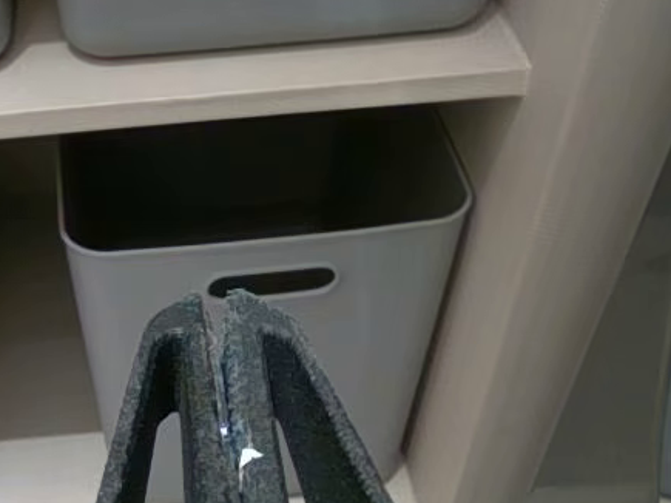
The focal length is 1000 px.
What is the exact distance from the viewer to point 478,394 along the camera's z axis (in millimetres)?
680

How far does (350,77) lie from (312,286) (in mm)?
151

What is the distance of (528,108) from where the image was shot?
1.874 ft

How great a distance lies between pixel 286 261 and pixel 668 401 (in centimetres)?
25.3

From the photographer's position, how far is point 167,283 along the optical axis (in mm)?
612

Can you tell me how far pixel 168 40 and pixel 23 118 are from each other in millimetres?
86

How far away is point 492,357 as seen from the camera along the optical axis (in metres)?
0.651

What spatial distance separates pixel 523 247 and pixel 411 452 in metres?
0.299

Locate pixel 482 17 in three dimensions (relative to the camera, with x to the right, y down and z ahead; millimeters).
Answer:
(74, -125, 583)

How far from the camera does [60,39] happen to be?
55.1 cm

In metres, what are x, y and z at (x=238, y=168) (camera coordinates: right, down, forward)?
(-0.086, -0.070, 0.861)

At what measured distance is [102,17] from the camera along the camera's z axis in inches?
20.21

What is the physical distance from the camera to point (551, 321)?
622 mm

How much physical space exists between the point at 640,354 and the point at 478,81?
0.173 metres

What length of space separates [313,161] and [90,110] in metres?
0.369

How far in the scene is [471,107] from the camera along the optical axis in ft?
2.125

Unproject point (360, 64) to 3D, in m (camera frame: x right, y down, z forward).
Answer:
(0.009, -0.098, 0.553)

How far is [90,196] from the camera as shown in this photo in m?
0.829
